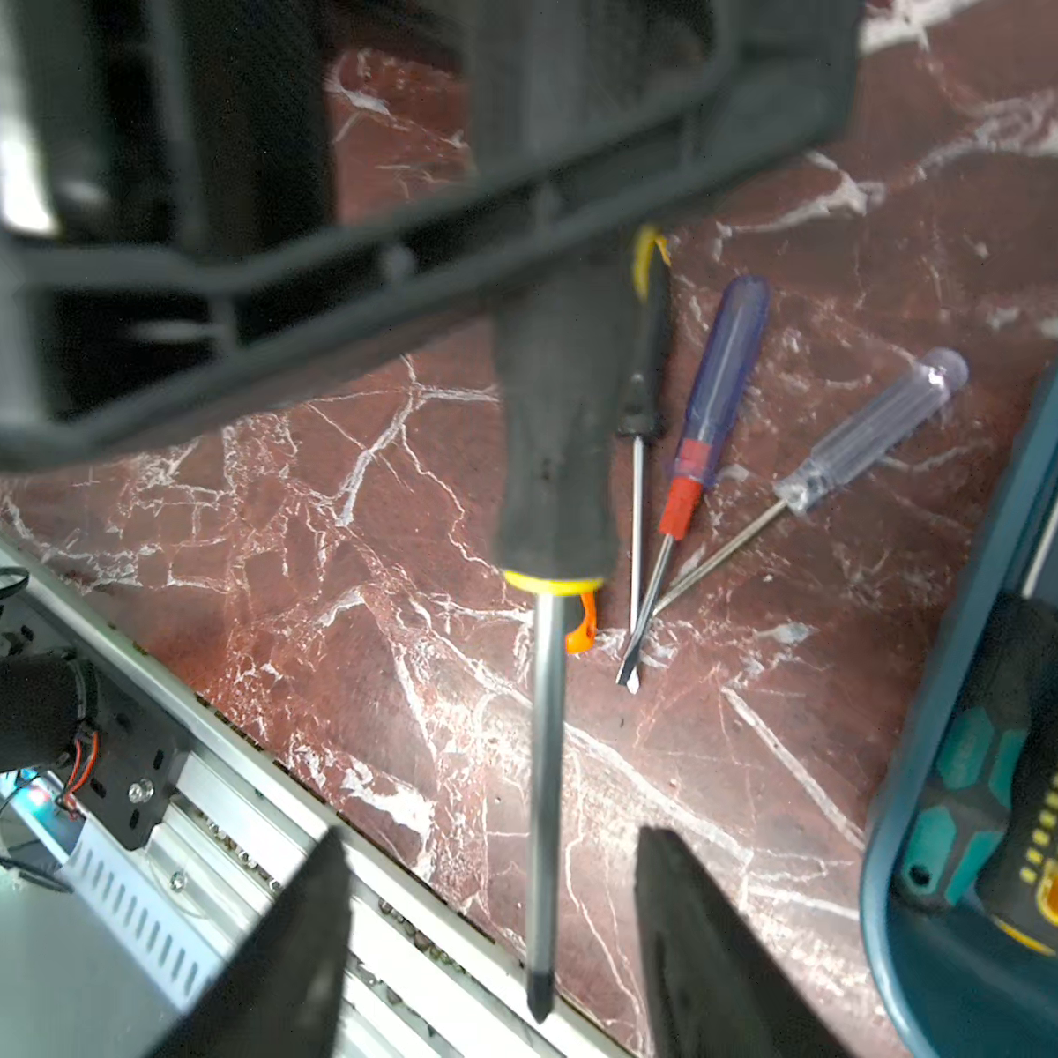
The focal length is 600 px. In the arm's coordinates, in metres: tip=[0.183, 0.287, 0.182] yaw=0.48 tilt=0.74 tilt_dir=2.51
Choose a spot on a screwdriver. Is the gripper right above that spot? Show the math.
Screwdriver: pixel (743, 314)
Going straight down, the gripper lands at: (647, 726)
Offset right in the image ≈ 0.048 m
Offset up in the image ≈ 0.154 m
Image right, in the arm's axes = (cos(yaw), sin(yaw)) = (cos(0.48), sin(0.48)) = (0.887, 0.462)
Image up, in the arm's axes = (-sin(yaw), cos(yaw)) = (-0.462, 0.887)
Move = offset right × image right + offset up × image up = 0.048 × (0.887, 0.462) + 0.154 × (-0.462, 0.887) = (-0.029, 0.159) m
New position = tip + move = (0.183, 0.287) + (-0.029, 0.159) = (0.154, 0.446) m
Length of the move = √((-0.029)² + 0.159²) = 0.162 m
Lined up (within 0.02 m)? 0.162 ≥ 0.02, so no
